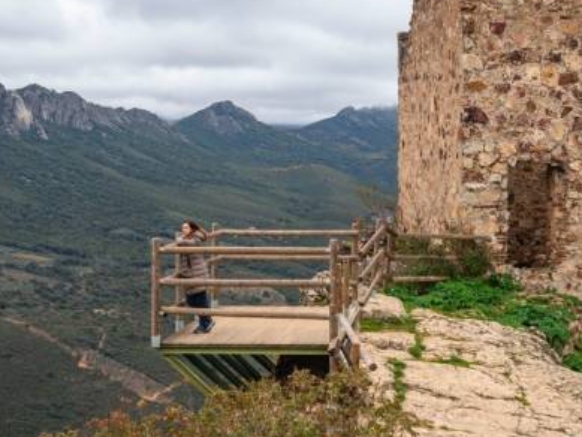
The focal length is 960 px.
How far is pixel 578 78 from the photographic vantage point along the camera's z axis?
1401cm

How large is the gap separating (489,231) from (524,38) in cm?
286

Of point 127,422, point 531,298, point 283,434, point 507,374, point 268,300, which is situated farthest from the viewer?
point 268,300

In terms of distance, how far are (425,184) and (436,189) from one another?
0.83 meters

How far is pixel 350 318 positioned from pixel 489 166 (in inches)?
192

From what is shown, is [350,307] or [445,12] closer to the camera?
[350,307]

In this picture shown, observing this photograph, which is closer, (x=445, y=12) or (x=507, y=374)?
(x=507, y=374)

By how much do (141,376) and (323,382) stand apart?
51699 mm

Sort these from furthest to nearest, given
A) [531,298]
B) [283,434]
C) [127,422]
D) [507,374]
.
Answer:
[531,298], [507,374], [127,422], [283,434]

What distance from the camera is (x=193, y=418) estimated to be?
6.99m

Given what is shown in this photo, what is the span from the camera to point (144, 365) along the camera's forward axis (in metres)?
59.7

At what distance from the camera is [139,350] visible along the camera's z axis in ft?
205

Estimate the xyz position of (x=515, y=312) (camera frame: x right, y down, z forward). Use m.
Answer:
(3.04, 1.27, 12.93)

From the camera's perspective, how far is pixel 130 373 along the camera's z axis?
5739 centimetres

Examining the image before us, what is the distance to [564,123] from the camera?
14116 millimetres

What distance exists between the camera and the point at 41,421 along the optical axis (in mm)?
46099

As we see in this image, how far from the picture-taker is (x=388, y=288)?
553 inches

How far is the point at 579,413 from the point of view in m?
9.63

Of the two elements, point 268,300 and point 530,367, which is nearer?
point 530,367

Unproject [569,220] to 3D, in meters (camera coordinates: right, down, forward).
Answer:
(4.17, 0.03, 14.29)

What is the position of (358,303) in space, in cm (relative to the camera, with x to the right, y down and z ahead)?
(76, 95, 1080)

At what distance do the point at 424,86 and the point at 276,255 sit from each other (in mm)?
7001

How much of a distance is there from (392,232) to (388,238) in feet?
1.11
